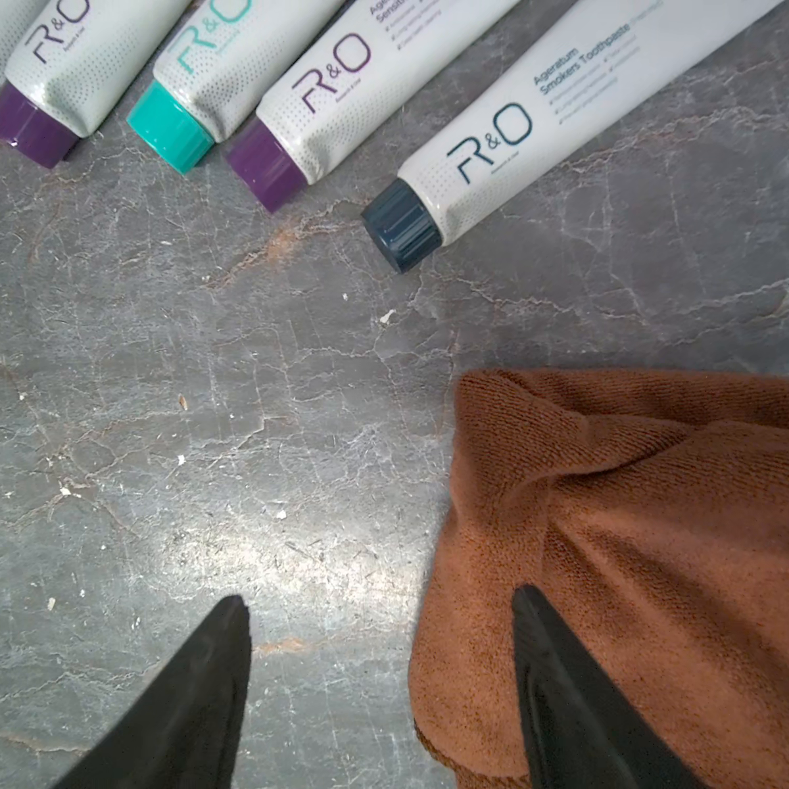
Query: In a left-right flipped copy of this image, is the tube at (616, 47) to the right or left of the gripper?
Result: Left
Query: In a selfie-style mirrored version of this photo, is the tube on the right side?
Result: No
